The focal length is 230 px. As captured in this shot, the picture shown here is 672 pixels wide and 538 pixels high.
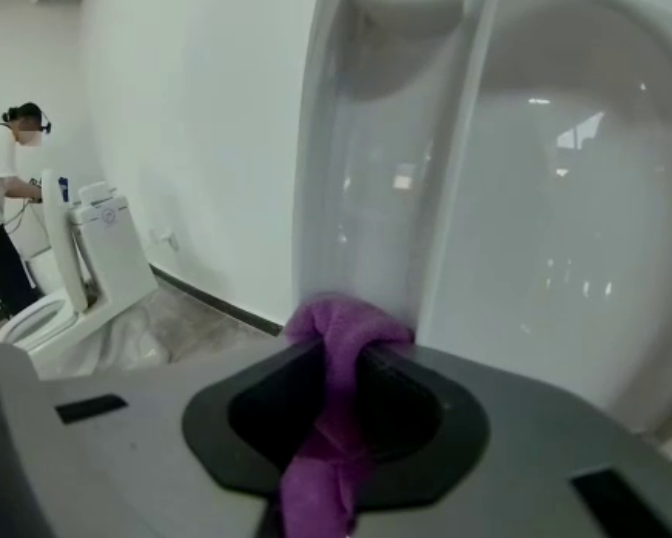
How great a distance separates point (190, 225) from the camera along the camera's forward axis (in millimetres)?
937

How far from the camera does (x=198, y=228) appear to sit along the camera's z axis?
920mm

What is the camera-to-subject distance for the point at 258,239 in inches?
30.10

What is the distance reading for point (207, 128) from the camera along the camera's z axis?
0.62 m

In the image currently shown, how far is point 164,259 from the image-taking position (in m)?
1.29

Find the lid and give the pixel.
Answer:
(614, 225)

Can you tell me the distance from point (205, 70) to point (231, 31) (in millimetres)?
162

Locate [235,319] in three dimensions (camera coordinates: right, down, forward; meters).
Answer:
(-0.509, 0.271, 1.158)

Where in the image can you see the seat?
[372,133]

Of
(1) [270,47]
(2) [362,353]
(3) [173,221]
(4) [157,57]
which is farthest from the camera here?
(3) [173,221]

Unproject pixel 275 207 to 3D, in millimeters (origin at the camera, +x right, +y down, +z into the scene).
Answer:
(-181, -177, 656)

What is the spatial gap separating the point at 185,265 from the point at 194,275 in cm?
8.1

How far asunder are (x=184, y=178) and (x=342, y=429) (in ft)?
3.35

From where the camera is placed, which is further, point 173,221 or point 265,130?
point 173,221

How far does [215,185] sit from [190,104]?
306mm

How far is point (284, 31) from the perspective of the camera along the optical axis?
357mm

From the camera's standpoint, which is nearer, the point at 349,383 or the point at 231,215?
the point at 349,383

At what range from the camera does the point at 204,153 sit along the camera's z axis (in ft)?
2.23

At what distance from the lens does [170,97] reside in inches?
24.34

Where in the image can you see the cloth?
(330, 441)
